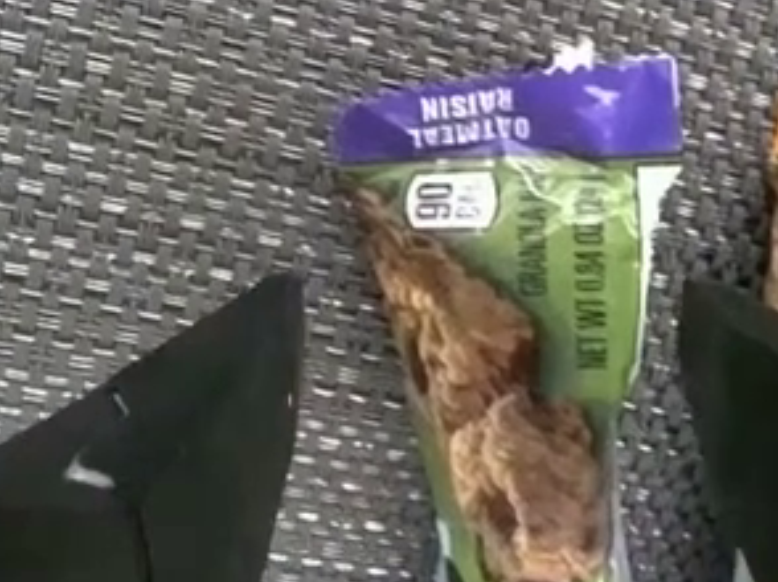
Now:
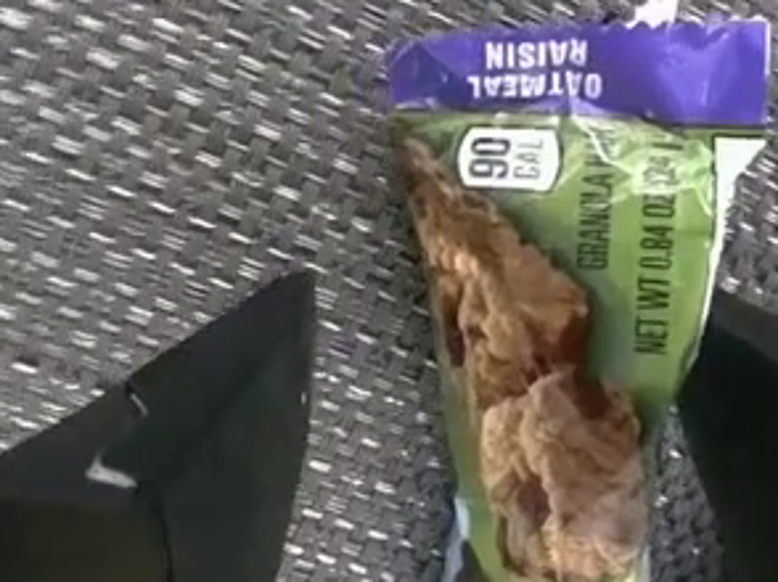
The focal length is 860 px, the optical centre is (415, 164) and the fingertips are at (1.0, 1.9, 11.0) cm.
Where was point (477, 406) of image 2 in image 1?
[444, 429]
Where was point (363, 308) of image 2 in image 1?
[319, 365]
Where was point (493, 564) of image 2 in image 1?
[474, 580]
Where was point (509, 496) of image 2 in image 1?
[480, 512]
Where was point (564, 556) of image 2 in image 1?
[536, 566]
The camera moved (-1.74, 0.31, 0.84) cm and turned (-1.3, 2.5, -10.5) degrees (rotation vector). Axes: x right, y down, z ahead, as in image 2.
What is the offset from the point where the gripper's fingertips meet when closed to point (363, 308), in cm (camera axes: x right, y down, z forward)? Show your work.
In image 1: (319, 365)
Lens distortion: small
Without the rotation = (319, 365) rotated by (1.3, -2.5, 10.5) degrees = (248, 322)
Disparity in x = 248 - 363 = -115 px
Pixels from centre = 248 - 415 = -167 px
Depth = (focal length * move right - pixels from centre * move ahead) / disparity = (860 * (-1.74) - (-167) * 0.84) / (-115) = (-1496.4 - (-140.28)) / (-115) = -1356.12 / (-115) = 11.8 cm
Right of the camera = (x - centre x) * depth / focal length = (363 - 415) * 11.8 / 860 = -0.7 cm
Down from the camera = (y - centre y) * depth / focal length = (308 - 164) * 11.8 / 860 = 2.0 cm
From the fingertips = (right, down, depth) - fingertips = (-0.7, 2.0, 11.8) - (1.0, 1.9, 11.0) = (-1.7, 0.1, 0.8) cm
Would the fingertips close on that exact spot? maybe
